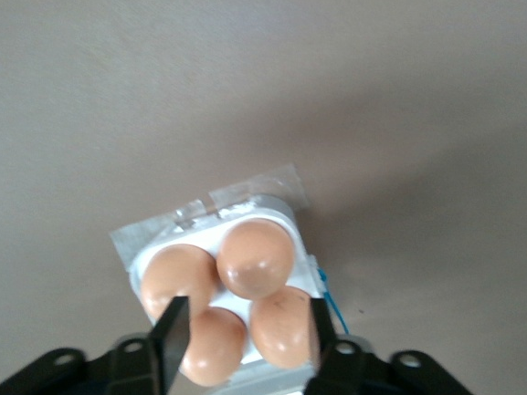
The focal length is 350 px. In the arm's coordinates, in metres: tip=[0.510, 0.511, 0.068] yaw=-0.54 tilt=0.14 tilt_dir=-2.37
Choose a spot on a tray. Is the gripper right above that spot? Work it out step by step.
Tray: pixel (278, 213)
Spot straight below the gripper: (254, 290)
Offset right in the picture ~ 0.013 m
Offset up in the picture ~ 0.035 m
Picture right, in the arm's axes = (cos(yaw), sin(yaw)) = (cos(-0.54), sin(-0.54)) = (0.858, -0.514)
Picture up, in the arm's axes = (-sin(yaw), cos(yaw)) = (0.514, 0.858)
Move = offset right * picture right + offset up * picture up = 0.013 * (0.858, -0.514) + 0.035 * (0.514, 0.858) = (0.029, 0.023) m
New position = tip + move = (0.510, 0.511) + (0.029, 0.023) = (0.539, 0.534) m
Distance to move = sqrt(0.029**2 + 0.023**2) = 0.037 m
Lined up (within 0.02 m)? 0.037 >= 0.02, so no
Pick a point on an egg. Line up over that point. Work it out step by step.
Egg: pixel (257, 256)
Spot straight below the gripper: (254, 290)
Offset right in the picture ~ 0.002 m
Offset up in the picture ~ 0.018 m
Picture right, in the arm's axes = (cos(yaw), sin(yaw)) = (cos(-0.54), sin(-0.54)) = (0.858, -0.514)
Picture up, in the arm's axes = (-sin(yaw), cos(yaw)) = (0.514, 0.858)
Move = offset right * picture right + offset up * picture up = 0.002 * (0.858, -0.514) + 0.018 * (0.514, 0.858) = (0.011, 0.014) m
New position = tip + move = (0.510, 0.511) + (0.011, 0.014) = (0.521, 0.525) m
Distance to move = sqrt(0.011**2 + 0.014**2) = 0.018 m
Already lined up (within 0.02 m)? 0.018 < 0.02, so yes
